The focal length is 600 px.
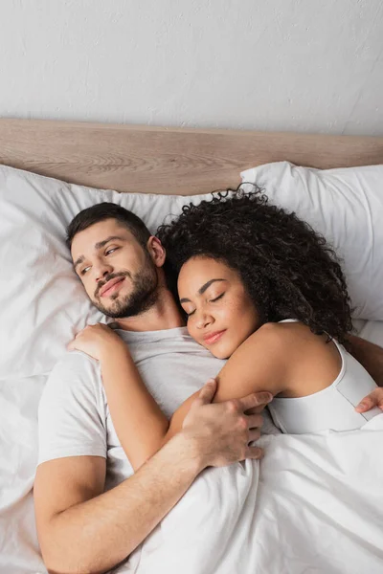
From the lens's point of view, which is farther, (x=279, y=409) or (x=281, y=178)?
(x=281, y=178)

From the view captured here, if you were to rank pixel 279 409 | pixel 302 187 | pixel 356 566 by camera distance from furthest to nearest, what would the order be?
pixel 302 187, pixel 279 409, pixel 356 566

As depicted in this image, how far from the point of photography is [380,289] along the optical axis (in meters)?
1.81

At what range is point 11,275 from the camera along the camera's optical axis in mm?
1495

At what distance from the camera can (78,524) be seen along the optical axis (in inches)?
44.6

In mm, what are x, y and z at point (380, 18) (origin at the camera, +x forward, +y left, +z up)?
(1723, -542, 769)

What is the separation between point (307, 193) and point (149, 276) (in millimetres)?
561

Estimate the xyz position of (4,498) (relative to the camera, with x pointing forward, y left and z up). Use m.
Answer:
(1.29, 0.40, -0.45)

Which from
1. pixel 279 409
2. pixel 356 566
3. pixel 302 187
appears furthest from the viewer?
pixel 302 187

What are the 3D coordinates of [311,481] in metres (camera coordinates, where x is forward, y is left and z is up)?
(1.18, -0.24, -0.38)

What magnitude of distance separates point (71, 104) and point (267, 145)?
0.59 meters

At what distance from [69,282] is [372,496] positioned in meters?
0.88

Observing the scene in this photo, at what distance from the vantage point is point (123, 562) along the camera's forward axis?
3.94ft

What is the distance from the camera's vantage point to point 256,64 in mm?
1729

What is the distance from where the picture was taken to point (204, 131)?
176 centimetres

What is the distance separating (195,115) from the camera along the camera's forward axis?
1782 mm

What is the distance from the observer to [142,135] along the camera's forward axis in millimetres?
1705

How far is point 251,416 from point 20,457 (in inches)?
20.8

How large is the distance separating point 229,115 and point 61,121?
50 cm

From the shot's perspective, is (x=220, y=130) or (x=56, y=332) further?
(x=220, y=130)

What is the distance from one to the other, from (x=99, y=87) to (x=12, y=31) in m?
0.26

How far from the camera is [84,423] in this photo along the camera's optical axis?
133cm

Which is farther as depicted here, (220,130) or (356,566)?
(220,130)
